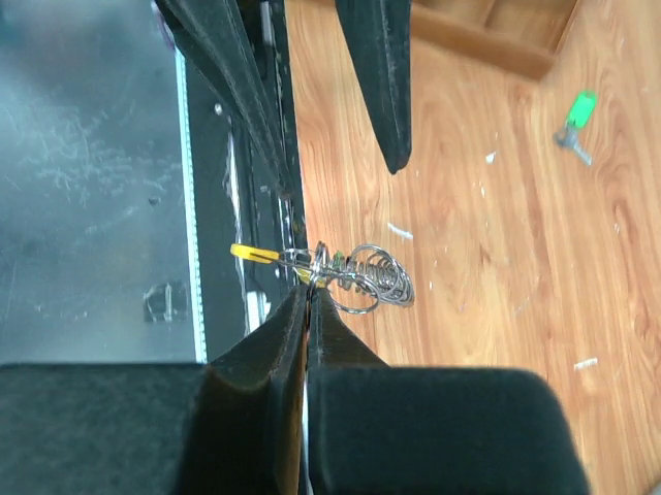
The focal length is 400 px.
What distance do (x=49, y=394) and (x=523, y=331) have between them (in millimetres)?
489

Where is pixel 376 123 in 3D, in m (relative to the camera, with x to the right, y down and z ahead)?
(0.016, -0.040, 0.131)

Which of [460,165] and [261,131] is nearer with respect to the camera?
[261,131]

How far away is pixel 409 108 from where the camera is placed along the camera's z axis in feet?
0.385

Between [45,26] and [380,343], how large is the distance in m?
0.616

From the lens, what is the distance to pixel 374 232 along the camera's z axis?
0.476 meters

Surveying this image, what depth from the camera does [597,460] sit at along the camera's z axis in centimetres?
42.7

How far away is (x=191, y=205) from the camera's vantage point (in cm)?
49.9

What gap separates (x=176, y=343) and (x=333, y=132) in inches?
12.63

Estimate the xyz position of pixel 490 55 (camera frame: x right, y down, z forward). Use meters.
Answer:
(0.190, -0.222, 0.466)

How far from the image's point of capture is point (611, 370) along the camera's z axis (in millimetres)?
435

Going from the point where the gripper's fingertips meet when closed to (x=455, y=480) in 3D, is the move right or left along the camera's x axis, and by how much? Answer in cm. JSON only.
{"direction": "right", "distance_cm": 1.6}

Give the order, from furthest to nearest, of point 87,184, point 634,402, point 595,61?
point 87,184 → point 595,61 → point 634,402

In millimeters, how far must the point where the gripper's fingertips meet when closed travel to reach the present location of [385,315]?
330

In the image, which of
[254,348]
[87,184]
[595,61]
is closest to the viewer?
[254,348]

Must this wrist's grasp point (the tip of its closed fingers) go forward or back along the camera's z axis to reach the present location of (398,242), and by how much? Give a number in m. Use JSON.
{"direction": "forward", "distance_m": 0.323}

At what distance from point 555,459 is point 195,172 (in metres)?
0.518

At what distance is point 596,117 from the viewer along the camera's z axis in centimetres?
46.4

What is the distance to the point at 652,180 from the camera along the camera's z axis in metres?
0.450

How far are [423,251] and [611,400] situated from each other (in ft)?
0.845

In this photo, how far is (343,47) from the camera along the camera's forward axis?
1.649 feet

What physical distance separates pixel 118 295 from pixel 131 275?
0.030 m

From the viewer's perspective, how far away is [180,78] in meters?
0.519

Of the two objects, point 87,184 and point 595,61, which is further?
point 87,184

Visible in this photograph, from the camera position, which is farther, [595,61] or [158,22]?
[158,22]

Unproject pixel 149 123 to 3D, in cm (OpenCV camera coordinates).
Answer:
(-23.0, -15.8, 51.6)

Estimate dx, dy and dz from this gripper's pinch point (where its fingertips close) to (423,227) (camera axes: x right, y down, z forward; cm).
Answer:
(11.9, -4.0, 32.2)
